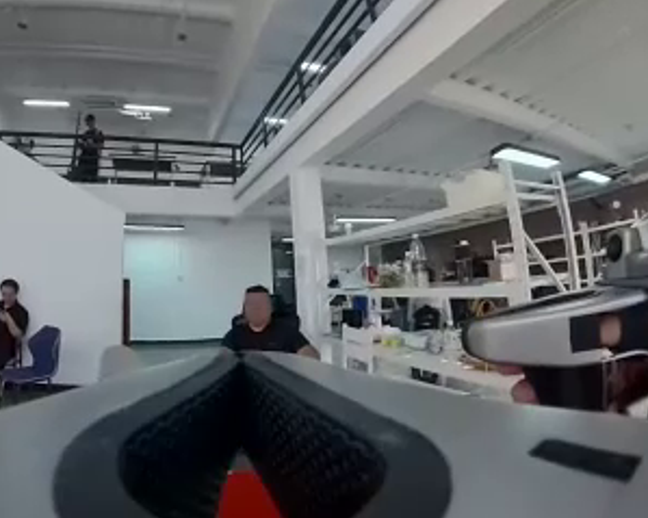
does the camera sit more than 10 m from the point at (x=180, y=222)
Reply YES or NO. NO
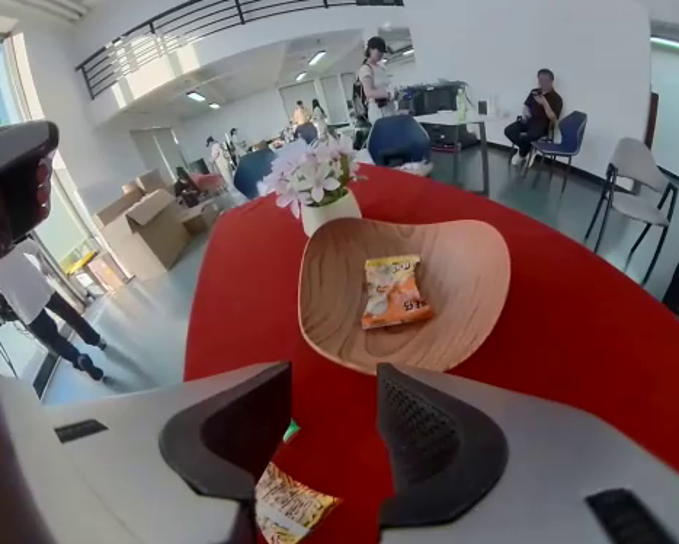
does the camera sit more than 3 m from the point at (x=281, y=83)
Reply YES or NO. YES
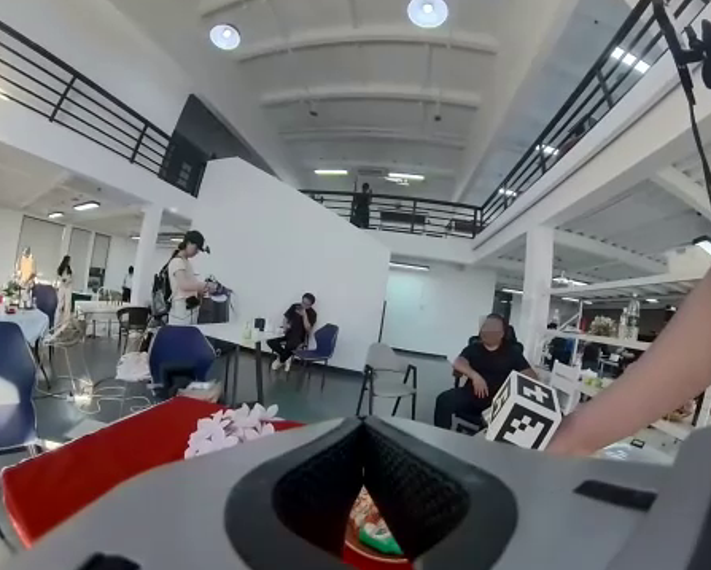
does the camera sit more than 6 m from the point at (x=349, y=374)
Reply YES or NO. NO
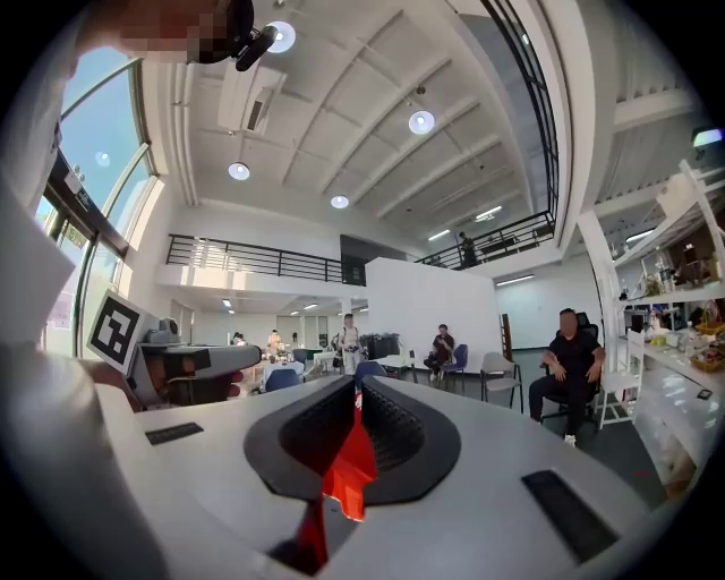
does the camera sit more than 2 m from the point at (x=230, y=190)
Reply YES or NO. YES
